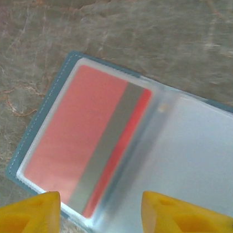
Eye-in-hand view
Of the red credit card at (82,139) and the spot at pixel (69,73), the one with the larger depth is the spot at pixel (69,73).
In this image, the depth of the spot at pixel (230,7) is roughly 149 millimetres.
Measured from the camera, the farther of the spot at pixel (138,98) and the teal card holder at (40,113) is the teal card holder at (40,113).
